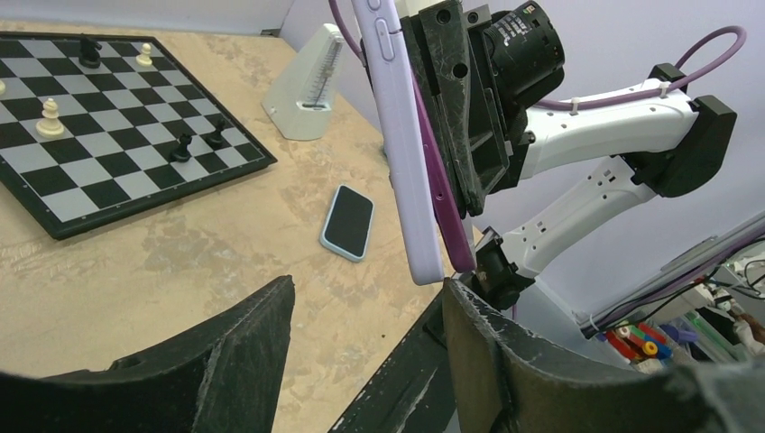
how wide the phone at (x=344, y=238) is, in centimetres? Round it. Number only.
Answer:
8
